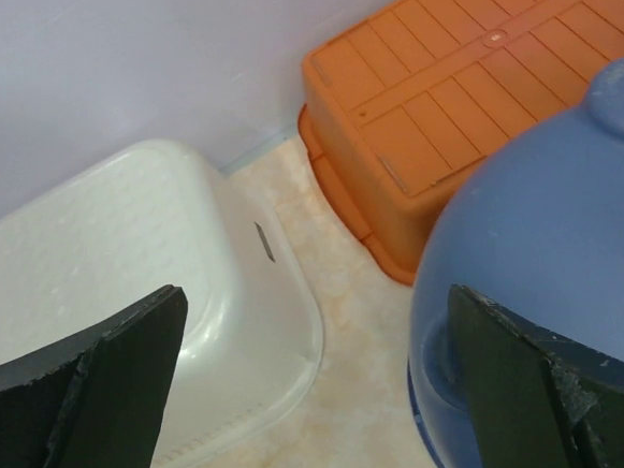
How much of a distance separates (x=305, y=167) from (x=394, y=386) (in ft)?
0.856

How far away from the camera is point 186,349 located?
0.328 meters

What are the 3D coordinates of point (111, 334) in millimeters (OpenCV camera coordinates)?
(-43, 22, 100)

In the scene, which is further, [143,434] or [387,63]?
[387,63]

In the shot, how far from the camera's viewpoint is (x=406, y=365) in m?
0.419

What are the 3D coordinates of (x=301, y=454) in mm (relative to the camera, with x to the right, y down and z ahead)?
(-10, 198, 413)

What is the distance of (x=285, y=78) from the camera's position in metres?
0.528

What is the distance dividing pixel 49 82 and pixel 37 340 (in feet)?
0.748

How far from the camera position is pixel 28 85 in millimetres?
410

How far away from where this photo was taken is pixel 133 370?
0.107 meters

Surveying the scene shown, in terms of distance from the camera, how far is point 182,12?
0.419 m

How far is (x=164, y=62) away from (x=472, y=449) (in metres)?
0.432

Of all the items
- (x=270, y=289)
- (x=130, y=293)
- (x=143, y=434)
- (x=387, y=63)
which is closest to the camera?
(x=143, y=434)

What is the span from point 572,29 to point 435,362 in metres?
0.372

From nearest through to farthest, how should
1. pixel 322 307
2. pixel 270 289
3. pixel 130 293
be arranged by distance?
pixel 130 293 → pixel 270 289 → pixel 322 307

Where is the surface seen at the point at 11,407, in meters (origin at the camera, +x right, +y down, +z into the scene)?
(-0.042, 0.024, 0.064)

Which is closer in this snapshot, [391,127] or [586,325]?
[586,325]

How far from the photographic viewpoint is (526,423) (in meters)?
0.094

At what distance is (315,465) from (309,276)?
0.582ft

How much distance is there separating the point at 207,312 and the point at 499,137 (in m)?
0.263

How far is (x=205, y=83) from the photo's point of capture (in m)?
0.489

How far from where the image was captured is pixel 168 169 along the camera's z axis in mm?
396

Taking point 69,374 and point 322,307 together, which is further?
point 322,307
